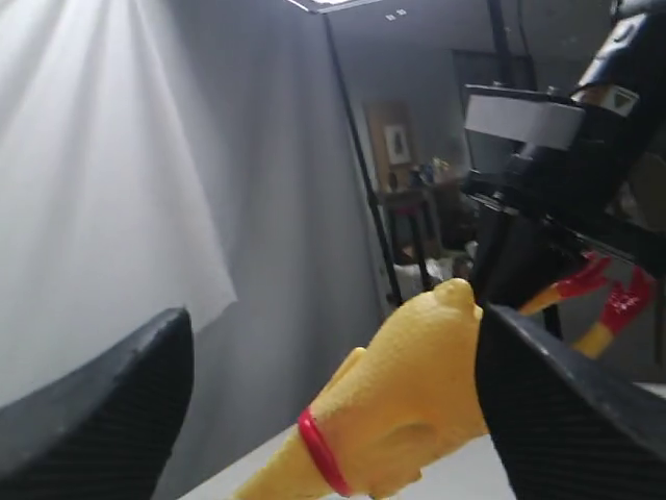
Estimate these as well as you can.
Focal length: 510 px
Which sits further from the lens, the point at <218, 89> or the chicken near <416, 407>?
the point at <218, 89>
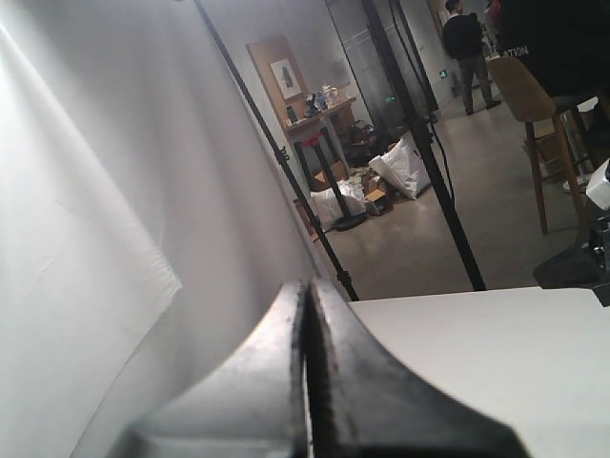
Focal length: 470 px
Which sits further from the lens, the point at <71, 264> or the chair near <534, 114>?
the chair near <534, 114>
